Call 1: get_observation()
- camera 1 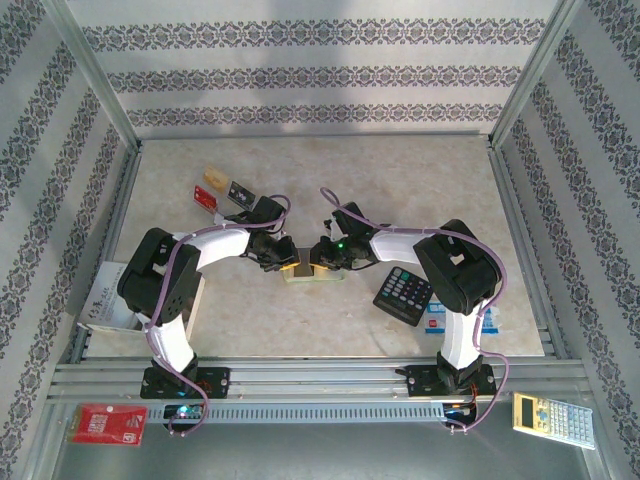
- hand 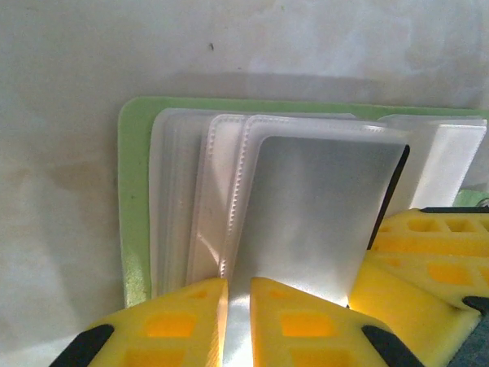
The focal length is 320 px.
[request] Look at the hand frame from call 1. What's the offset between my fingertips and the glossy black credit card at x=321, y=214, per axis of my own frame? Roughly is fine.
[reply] Should be 3 cm to the right, 2 cm up and 2 cm forward.
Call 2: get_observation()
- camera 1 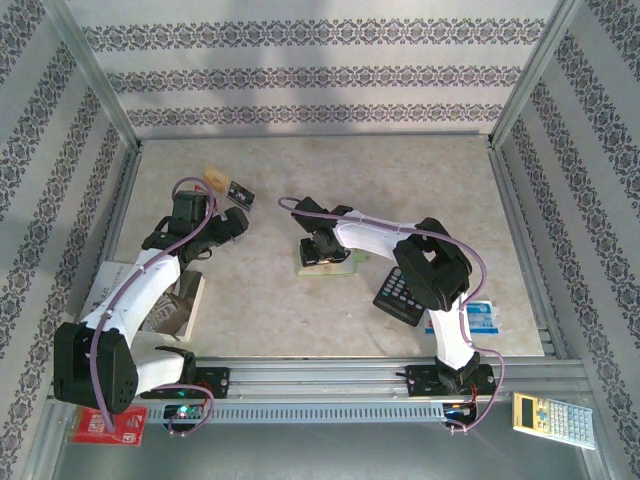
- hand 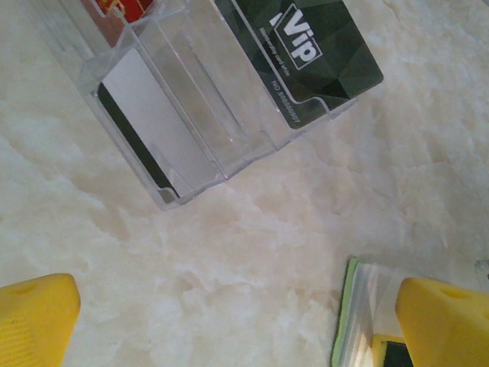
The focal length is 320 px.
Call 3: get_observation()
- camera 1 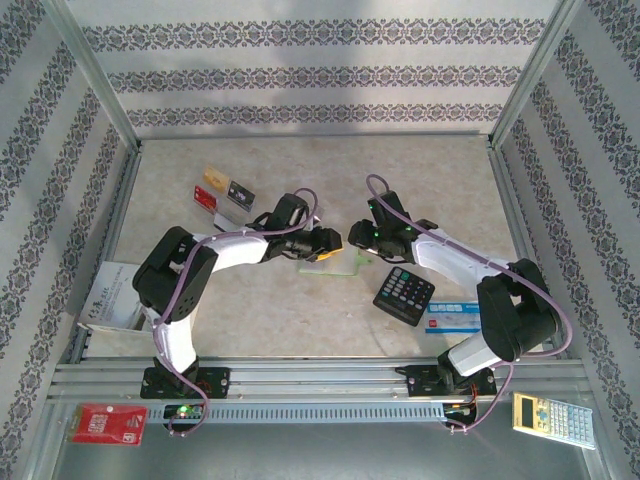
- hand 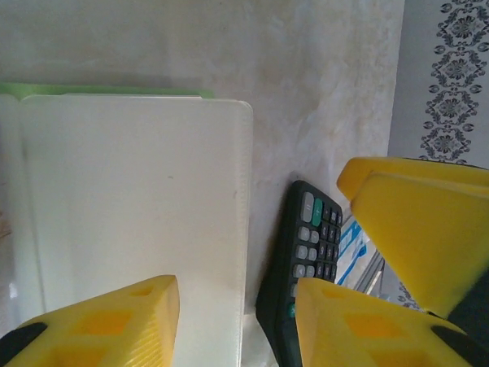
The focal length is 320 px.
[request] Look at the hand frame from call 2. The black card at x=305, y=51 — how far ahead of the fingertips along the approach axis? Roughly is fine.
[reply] I'd say 11 cm.
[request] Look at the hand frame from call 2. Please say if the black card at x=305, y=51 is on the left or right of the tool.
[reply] For the black card at x=305, y=51, it's right.
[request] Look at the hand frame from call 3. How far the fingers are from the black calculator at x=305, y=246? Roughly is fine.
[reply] The black calculator at x=305, y=246 is 16 cm away.
